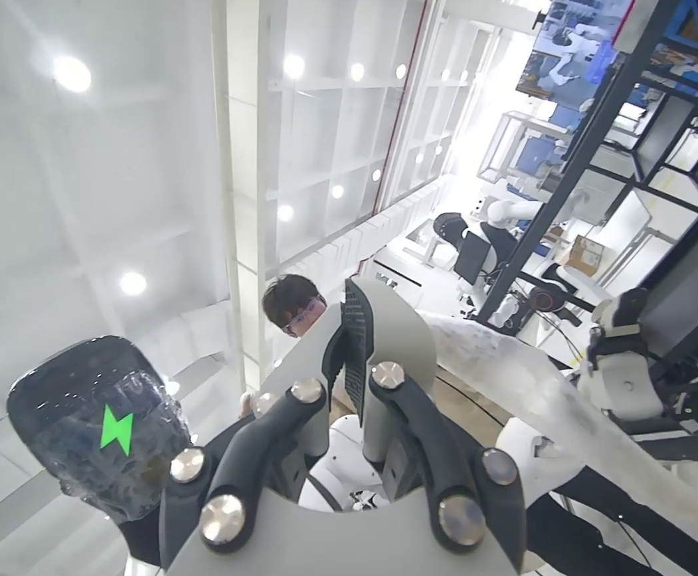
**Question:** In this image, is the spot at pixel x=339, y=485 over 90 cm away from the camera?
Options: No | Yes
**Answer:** No

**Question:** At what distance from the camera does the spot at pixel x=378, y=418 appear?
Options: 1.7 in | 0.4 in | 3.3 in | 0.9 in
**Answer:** 3.3 in

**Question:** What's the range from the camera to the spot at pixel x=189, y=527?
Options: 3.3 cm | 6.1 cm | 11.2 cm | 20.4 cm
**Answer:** 6.1 cm

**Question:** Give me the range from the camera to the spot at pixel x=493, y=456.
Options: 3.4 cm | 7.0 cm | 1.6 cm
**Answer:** 7.0 cm

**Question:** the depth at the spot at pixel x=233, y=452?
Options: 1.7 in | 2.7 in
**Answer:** 2.7 in

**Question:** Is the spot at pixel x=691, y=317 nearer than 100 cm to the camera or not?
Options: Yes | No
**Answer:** Yes

